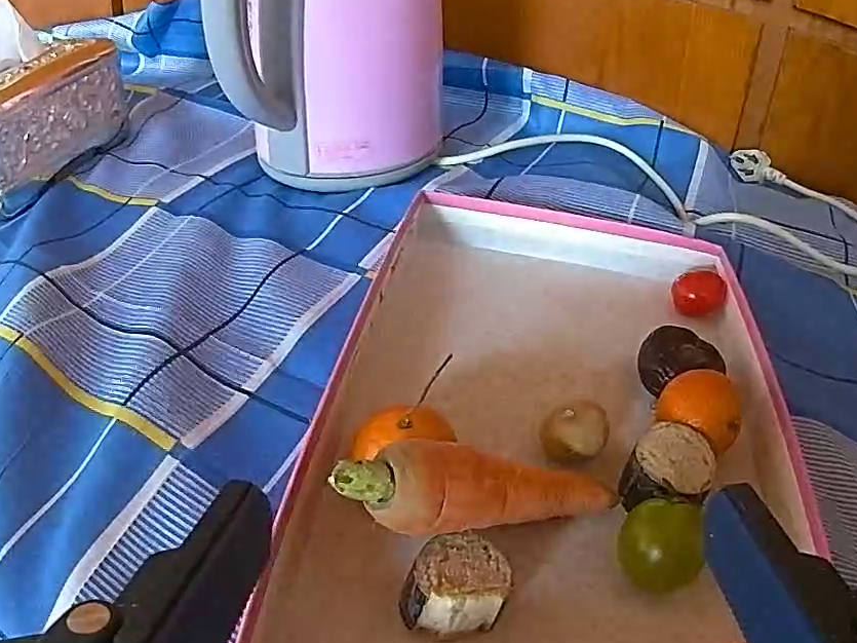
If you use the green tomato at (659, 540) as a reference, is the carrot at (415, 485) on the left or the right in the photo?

left

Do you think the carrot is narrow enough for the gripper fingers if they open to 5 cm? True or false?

true

